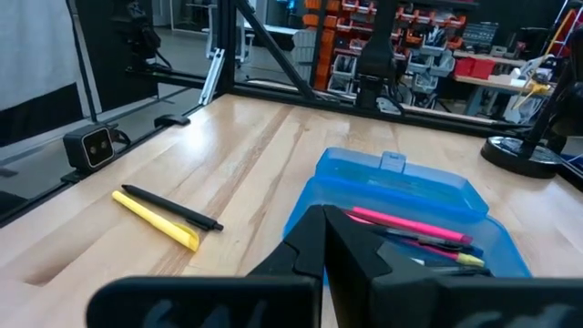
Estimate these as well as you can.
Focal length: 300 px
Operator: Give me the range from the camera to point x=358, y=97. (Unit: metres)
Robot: Approx. 0.708 metres.
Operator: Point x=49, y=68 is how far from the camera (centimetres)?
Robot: Approx. 192.0 centimetres.
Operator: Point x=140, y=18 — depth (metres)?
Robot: Approx. 0.700 metres.
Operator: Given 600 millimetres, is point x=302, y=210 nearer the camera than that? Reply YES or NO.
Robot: YES.
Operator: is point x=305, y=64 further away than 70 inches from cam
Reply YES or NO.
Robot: YES.
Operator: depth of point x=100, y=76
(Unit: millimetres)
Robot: Approx. 2279 millimetres.
